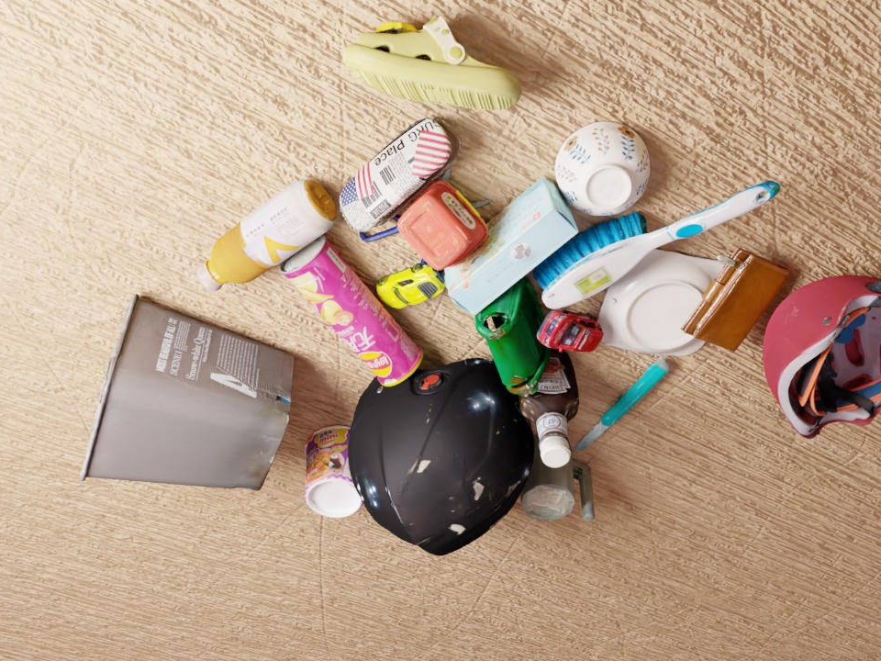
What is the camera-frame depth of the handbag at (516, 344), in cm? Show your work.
Edges: (492, 302), (536, 392)
True size parallel to the image plane ≈ 12.8 cm
Size in pixels = √((536 − 492)² + (392 − 302)²) = 100 px
Focal length ≈ 840 px
Distance = focal length × true size ÷ size in pixels = 840 × 12.8 ÷ 100 = 107.5 cm
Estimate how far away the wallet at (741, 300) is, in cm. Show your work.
Edges: (764, 259), (706, 342)
True size parallel to the image plane ≈ 13.1 cm
Size in pixels = √((764 − 706)² + (342 − 259)²) = 101 px
Distance = focal length × true size ÷ size in pixels = 840 × 13.1 ÷ 101 = 109.0 cm
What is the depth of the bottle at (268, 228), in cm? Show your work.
Edges: (200, 282), (330, 194)
True size parallel to the image plane ≈ 18.8 cm
Size in pixels = √((330 − 200)² + (282 − 194)²) = 157 px
Distance = focal length × true size ÷ size in pixels = 840 × 18.8 ÷ 157 = 100.6 cm
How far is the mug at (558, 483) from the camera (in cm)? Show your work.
Edges: (520, 498), (593, 498)
True size parallel to the image plane ≈ 10.9 cm
Size in pixels = 593 − 520 = 73 px
Distance = focal length × true size ÷ size in pixels = 840 × 10.9 ÷ 73 = 125.4 cm
